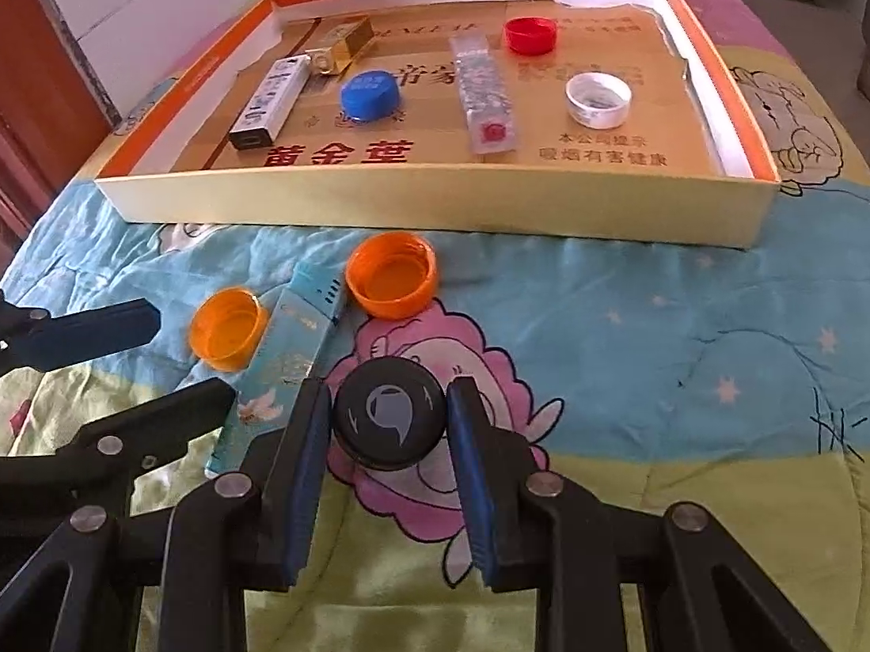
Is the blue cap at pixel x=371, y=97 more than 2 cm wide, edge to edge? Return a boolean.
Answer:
true
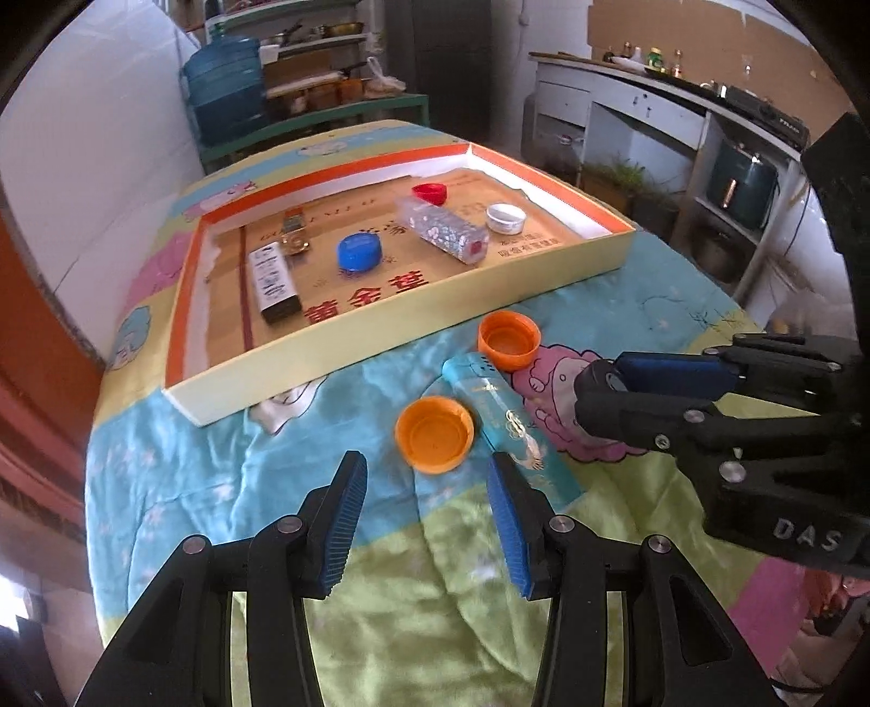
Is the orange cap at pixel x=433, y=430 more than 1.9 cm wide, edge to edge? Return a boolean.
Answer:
true
